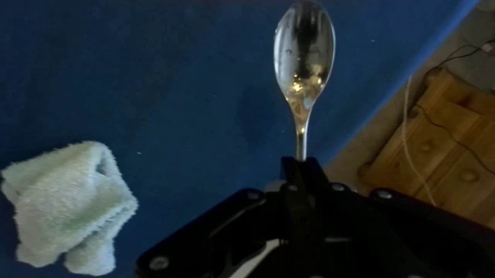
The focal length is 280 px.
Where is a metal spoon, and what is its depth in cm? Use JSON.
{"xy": [304, 50], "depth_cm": 15.9}
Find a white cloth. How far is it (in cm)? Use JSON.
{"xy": [69, 200], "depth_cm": 22.8}
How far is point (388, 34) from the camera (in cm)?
25.4
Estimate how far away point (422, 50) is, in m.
0.265
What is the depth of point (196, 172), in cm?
28.7
